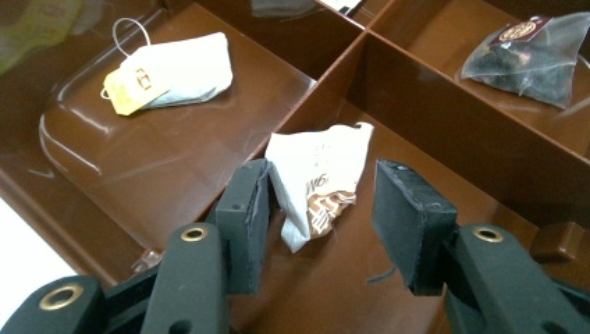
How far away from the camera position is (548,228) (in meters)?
0.139

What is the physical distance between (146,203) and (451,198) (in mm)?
148

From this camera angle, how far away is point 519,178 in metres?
0.132

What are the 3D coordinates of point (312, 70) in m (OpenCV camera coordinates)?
(0.009, -0.053, 0.165)

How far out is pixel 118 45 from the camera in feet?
0.557

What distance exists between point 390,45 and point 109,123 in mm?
140

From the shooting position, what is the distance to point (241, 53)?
0.570 ft

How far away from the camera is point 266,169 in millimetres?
92

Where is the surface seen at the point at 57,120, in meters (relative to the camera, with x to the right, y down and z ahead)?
(-0.122, -0.024, 0.153)

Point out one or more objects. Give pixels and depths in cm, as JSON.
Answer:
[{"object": "dark pyramid bag", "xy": [532, 59], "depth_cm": 15.7}, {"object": "white tea bag", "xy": [184, 70], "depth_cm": 15.8}, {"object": "sachet", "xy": [316, 184], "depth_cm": 10.3}]

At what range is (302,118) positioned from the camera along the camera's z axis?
0.117 m

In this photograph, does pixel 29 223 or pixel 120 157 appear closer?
pixel 29 223

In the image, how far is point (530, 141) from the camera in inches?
4.53

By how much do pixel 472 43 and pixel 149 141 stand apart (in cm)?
19.6

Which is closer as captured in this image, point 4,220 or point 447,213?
point 447,213

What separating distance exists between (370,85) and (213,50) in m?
0.086

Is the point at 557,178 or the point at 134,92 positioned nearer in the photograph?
the point at 557,178

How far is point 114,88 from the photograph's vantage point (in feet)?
0.513
